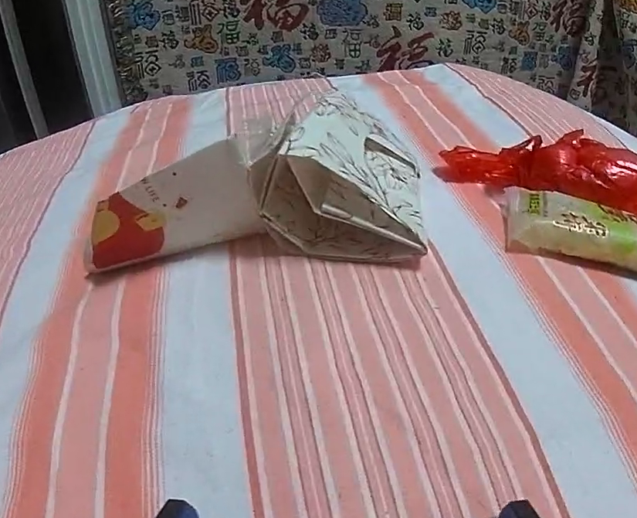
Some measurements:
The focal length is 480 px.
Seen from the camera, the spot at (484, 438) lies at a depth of 12.6 cm.
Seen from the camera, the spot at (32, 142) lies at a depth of 36.1 cm.
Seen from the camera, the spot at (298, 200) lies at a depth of 18.1 cm.
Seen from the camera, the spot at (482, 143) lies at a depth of 28.3 cm.
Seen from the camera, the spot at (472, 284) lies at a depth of 17.9 cm.
